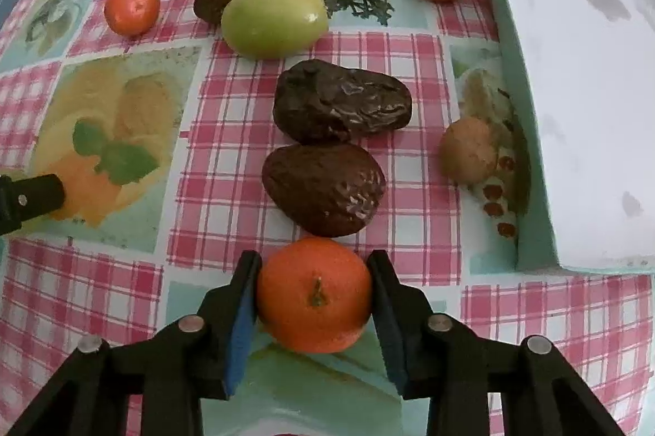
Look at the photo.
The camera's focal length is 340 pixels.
Operator: Which object has the greater depth, the green fruit at pixel (x=273, y=20) or the orange at pixel (x=313, y=288)? Use a full sentence.
Robot: Checking the green fruit at pixel (x=273, y=20) against the orange at pixel (x=313, y=288), the farther from the camera turns out to be the green fruit.
Operator: Tell me the width of the orange at pixel (x=313, y=288) in the real world. Use a full sentence.
Robot: The span of the orange at pixel (x=313, y=288) from edge to edge is 3.5 centimeters.
